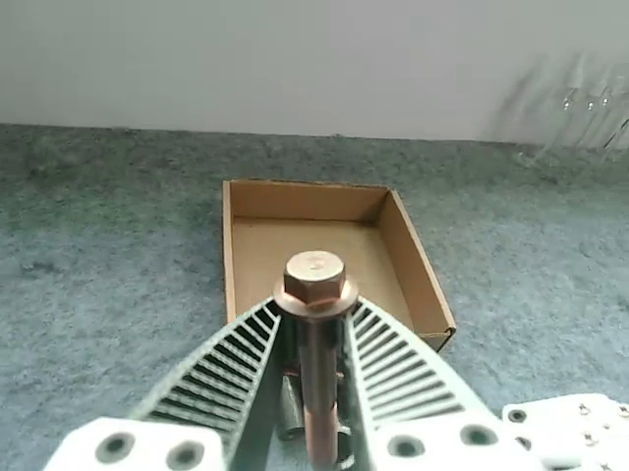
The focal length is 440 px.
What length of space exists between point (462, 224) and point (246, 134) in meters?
0.258

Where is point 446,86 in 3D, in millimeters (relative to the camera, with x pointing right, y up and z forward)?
(160, 181, 542)

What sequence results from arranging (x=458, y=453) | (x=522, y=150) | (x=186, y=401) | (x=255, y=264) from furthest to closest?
1. (x=522, y=150)
2. (x=255, y=264)
3. (x=186, y=401)
4. (x=458, y=453)

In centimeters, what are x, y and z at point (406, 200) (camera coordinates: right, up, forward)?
(9.7, 3.7, 47.2)

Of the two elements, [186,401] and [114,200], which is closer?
[186,401]

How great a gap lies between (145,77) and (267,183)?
0.609 feet

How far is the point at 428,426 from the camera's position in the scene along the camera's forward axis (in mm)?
73

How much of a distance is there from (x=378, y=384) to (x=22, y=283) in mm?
310

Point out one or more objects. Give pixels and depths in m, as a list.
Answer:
- bolt (314,343): 0.110 m

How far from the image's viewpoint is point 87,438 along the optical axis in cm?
7.2

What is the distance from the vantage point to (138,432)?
7.6 cm

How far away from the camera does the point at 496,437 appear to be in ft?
0.239

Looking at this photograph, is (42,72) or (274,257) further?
(42,72)

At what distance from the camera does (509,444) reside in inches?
2.82

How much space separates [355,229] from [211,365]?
32.5cm

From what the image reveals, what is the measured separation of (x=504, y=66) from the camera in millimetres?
541

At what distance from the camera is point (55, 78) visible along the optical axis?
1.407 ft

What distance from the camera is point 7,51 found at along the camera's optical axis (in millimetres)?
403
